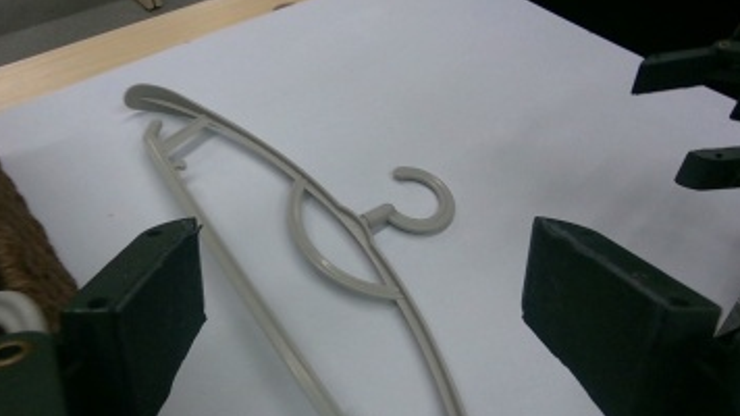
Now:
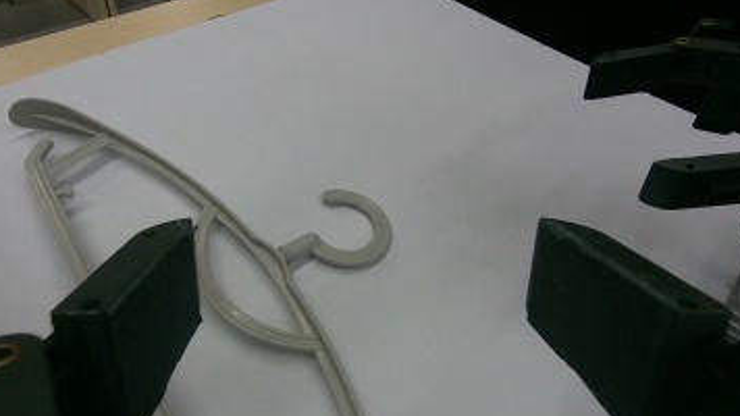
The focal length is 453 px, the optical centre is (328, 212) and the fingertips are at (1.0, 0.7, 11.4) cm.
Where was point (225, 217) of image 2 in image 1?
[313, 188]
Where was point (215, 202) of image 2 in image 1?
[304, 176]
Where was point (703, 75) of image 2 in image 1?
out of view
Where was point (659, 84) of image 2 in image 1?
[701, 81]
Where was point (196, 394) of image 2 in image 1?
[302, 329]
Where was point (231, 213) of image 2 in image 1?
[318, 185]
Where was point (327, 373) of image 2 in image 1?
[409, 319]
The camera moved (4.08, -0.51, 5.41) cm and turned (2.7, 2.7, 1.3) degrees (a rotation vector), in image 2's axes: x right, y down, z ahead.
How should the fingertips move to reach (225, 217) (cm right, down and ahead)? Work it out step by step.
In image 1: (313, 188)
Lens distortion: small
Corrected for the turn = (313, 188) rotated by (-2.7, -2.7, -1.3) degrees = (291, 210)
Disparity in x = 291 - 225 = 66 px
Pixels from centre = 291 - 328 = -37 px
Depth = (focal length * move right - pixels from centre * move ahead) / disparity = (453 * 4.08 - (-37) * 5.41) / 66 = (1848.24 - (-200.17)) / 66 = 2048.41 / 66 = 31.0 cm
Right of the camera = (x - centre x) * depth / focal length = (225 - 328) * 31.0 / 453 = -7.0 cm
Down from the camera = (y - centre y) * depth / focal length = (217 - 212) * 31.0 / 453 = 0.3 cm
From the fingertips = (right, down, depth) - fingertips = (-7.0, 0.3, 31.0) - (1.0, 0.7, 11.4) = (-8.0, -0.4, 19.6) cm
Between the fingers? no
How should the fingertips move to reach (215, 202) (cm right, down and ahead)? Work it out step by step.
In image 1: (304, 176)
Lens distortion: small
Corrected for the turn = (304, 176) rotated by (-2.7, -2.7, -1.3) degrees = (282, 198)
Disparity in x = 282 - 215 = 67 px
Pixels from centre = 282 - 328 = -46 px
Depth = (focal length * move right - pixels from centre * move ahead) / disparity = (453 * 4.08 - (-46) * 5.41) / 67 = (1848.24 - (-248.86)) / 67 = 2097.1 / 67 = 31.3 cm
Right of the camera = (x - centre x) * depth / focal length = (215 - 328) * 31.3 / 453 = -7.8 cm
Down from the camera = (y - centre y) * depth / focal length = (202 - 212) * 31.3 / 453 = -0.7 cm
From the fingertips = (right, down, depth) - fingertips = (-7.8, -0.7, 31.3) - (1.0, 0.7, 11.4) = (-8.8, -1.4, 19.9) cm
Between the fingers? no
